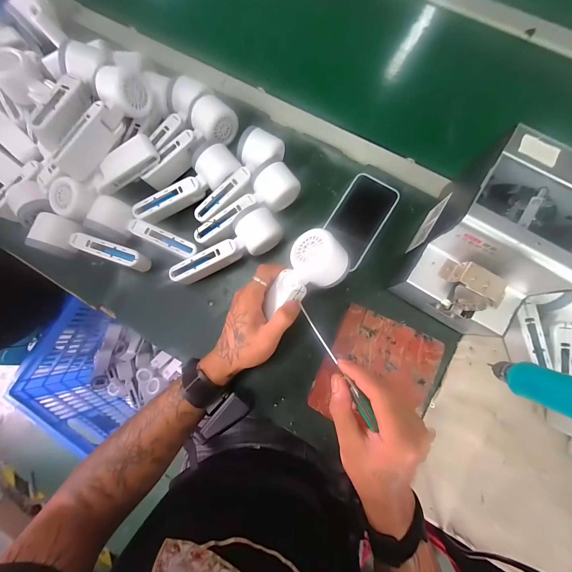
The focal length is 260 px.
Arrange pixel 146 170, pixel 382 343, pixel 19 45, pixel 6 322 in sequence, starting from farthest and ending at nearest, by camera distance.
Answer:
pixel 6 322
pixel 19 45
pixel 146 170
pixel 382 343

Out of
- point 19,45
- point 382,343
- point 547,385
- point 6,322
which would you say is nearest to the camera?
point 547,385

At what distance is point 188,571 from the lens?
231mm

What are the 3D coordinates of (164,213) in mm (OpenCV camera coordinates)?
(-181, -109, 393)

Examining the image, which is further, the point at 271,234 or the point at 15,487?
the point at 15,487

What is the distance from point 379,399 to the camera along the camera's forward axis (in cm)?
23.4

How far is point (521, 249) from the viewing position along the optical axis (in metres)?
0.24

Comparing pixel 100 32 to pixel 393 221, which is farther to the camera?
pixel 100 32

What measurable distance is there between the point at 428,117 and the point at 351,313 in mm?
386

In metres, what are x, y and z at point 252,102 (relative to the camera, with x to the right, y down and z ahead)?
(-0.055, -0.302, 0.433)

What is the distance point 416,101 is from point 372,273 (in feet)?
1.15

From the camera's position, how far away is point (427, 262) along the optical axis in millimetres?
311

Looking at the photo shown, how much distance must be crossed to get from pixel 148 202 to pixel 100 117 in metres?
0.12

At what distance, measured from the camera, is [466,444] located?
1.140 ft

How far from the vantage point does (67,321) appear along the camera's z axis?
734 millimetres

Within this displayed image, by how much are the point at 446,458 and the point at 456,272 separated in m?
0.25

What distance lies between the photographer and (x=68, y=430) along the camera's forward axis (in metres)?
0.69

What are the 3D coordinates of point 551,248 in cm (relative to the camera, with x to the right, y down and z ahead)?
(24.1, -3.5, 23.9)

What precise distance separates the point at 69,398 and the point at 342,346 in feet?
2.89

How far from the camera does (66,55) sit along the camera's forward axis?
0.35 m

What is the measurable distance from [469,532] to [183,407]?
1.278 ft

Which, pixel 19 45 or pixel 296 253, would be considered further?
pixel 19 45

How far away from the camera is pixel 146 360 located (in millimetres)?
890
